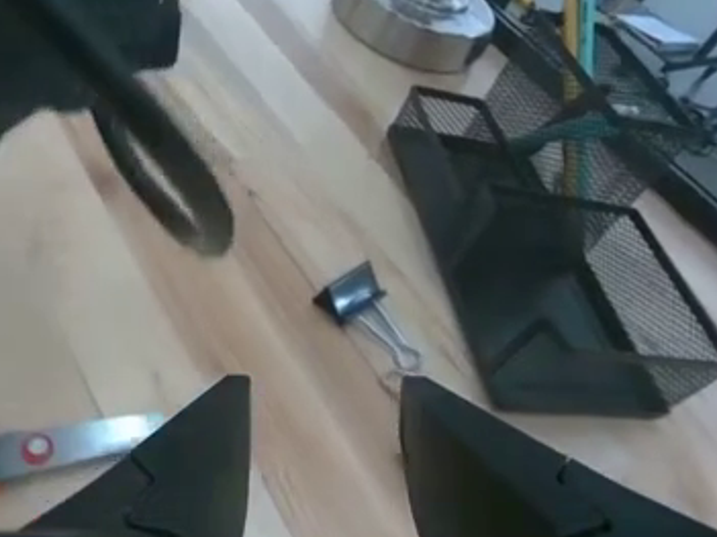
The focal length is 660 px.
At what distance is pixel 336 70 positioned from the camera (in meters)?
0.477

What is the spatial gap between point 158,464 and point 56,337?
0.205m

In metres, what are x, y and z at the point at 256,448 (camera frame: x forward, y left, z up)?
(0.256, 0.041, -0.071)

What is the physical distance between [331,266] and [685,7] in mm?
3581

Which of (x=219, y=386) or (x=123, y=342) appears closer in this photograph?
(x=219, y=386)

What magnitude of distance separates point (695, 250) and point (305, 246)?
30.7cm

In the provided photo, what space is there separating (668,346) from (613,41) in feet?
0.585

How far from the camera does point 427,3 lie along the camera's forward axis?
52.0 centimetres

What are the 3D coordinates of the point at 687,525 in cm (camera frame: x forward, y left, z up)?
(6.6, -3.0, -2.4)

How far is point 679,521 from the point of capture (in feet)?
0.218

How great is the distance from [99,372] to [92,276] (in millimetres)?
49

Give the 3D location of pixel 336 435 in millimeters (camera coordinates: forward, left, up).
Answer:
(276, 10, -70)

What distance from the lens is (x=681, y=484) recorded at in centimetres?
33.9

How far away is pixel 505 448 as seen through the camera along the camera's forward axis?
0.081 meters

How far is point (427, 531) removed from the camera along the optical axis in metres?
0.094

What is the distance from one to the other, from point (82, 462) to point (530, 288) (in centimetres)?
25.8

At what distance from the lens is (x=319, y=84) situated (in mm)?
456

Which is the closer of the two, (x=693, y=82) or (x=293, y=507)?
(x=293, y=507)

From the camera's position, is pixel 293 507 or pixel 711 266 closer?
pixel 293 507

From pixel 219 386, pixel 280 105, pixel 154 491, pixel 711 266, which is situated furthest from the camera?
pixel 711 266

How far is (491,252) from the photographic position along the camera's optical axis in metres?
0.367

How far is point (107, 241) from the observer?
0.292 m

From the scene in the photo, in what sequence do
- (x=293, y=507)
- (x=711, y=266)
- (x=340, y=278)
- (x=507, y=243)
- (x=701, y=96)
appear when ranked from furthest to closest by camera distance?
(x=701, y=96), (x=711, y=266), (x=507, y=243), (x=340, y=278), (x=293, y=507)
